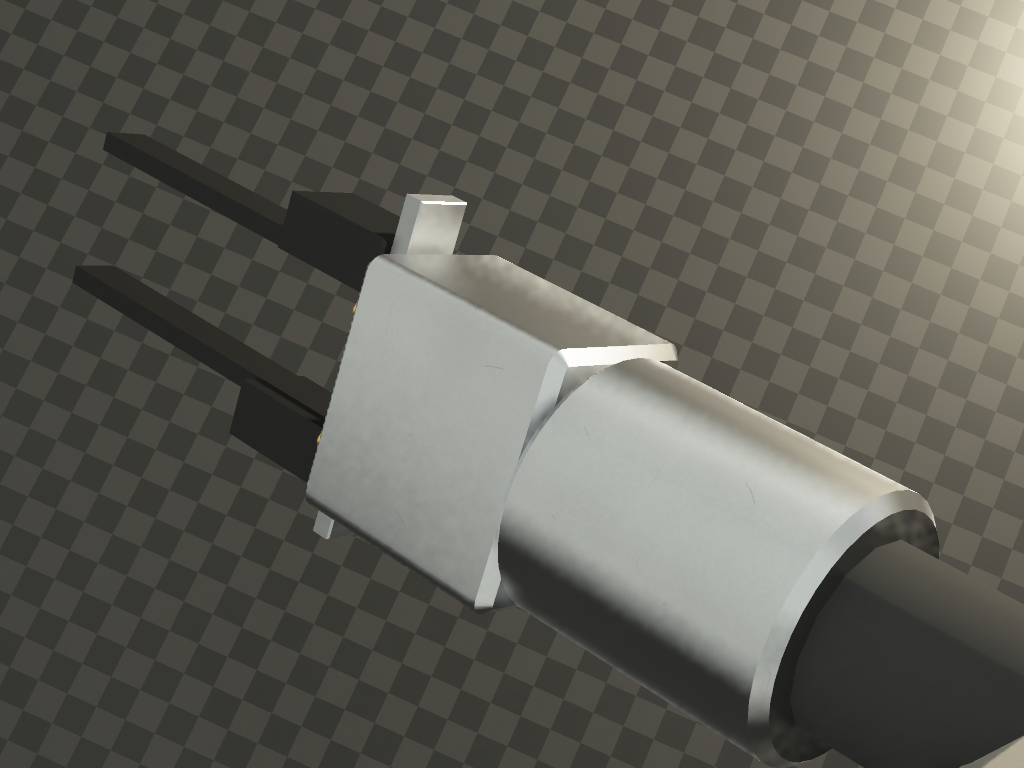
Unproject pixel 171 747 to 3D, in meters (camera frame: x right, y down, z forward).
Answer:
(-0.126, 0.135, 0.736)

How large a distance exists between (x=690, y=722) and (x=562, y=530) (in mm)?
339

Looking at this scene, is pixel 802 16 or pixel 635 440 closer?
pixel 635 440

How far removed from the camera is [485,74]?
81.3cm

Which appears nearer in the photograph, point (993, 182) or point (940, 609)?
point (940, 609)

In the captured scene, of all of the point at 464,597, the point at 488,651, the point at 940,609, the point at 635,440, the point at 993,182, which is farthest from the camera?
the point at 993,182

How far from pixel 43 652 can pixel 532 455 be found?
37.7 cm

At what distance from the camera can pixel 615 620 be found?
16.29 inches

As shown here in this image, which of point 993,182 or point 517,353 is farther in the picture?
point 993,182

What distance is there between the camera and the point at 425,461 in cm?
45.4

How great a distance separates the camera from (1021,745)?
1.189ft

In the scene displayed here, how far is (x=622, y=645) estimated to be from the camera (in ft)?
1.366

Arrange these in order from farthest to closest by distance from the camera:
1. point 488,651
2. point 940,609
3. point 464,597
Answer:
point 488,651 → point 464,597 → point 940,609

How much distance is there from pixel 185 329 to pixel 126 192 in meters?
0.280

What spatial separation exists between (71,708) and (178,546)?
2.82 inches

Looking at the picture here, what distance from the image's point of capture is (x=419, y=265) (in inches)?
18.30

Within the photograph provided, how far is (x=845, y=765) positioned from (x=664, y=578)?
0.359 meters

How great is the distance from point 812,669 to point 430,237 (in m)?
0.149

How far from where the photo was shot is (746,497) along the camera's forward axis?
0.401 metres

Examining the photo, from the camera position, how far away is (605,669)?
29.32 inches

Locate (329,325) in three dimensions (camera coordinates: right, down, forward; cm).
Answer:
(-7.2, -2.3, 78.2)

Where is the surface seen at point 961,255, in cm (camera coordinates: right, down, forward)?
(17.9, -5.1, 79.1)

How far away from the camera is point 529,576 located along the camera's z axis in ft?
1.410
